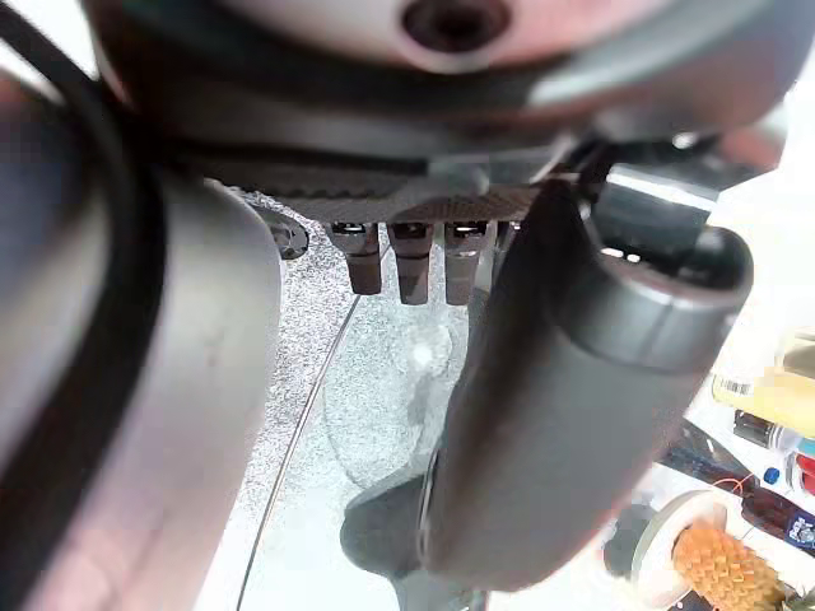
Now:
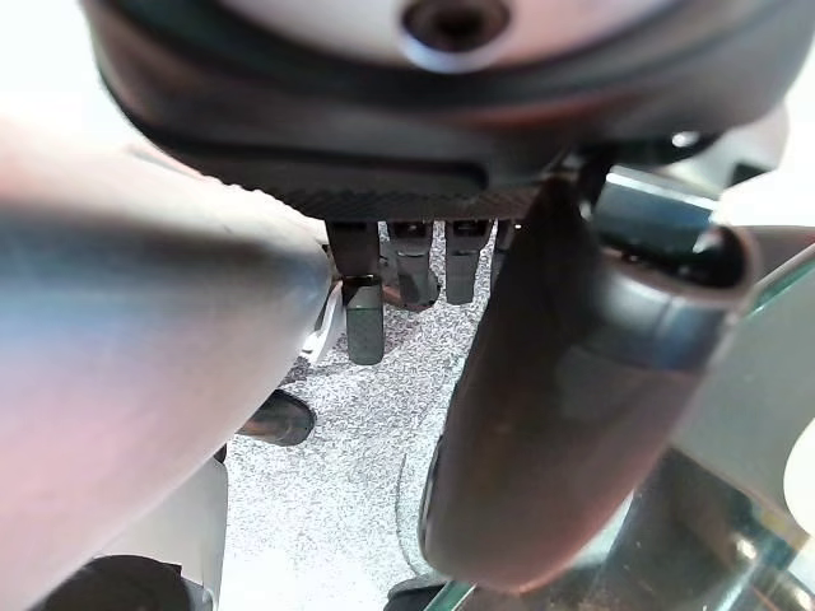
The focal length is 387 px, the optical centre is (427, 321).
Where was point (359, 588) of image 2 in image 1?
[318, 519]
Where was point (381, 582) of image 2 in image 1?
[335, 507]
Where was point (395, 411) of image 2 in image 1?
[303, 353]
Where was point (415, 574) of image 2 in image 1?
[363, 491]
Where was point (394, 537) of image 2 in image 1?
[335, 464]
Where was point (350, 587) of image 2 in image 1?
[309, 520]
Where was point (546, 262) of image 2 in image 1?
on the gripper
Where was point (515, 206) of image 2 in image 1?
on the gripper
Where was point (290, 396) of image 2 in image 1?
hidden
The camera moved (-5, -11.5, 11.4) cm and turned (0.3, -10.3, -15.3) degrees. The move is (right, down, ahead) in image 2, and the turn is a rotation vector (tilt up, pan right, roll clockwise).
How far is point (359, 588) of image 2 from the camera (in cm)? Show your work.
Match in image 1: (318, 519)
Lens distortion: small
Corrected for the turn = (318, 519) rotated by (-0.3, 10.3, 15.3) degrees = (343, 487)
Shift in y = 487 − 588 = -101 px
Pixels from centre = 487 − 321 = 166 px
Depth = (focal length × move down − pixels from centre × move ahead) ÷ shift = (387 × (-11.5) − 166 × 11.4) ÷ (-101) = (-4450.5 − 1892.4) ÷ (-101) = -6342.9 ÷ (-101) = 62.8 cm
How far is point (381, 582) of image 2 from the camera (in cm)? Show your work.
Match in image 1: (335, 507)
Lens distortion: small
Corrected for the turn = (335, 507) rotated by (-0.3, 10.3, 15.3) degrees = (361, 482)
Shift in y = 482 − 582 = -100 px
Pixels from centre = 482 − 321 = 161 px
Depth = (focal length × move down − pixels from centre × move ahead) ÷ shift = (387 × (-11.5) − 161 × 11.4) ÷ (-100) = (-4450.5 − 1835.4) ÷ (-100) = -6285.9 ÷ (-100) = 62.9 cm
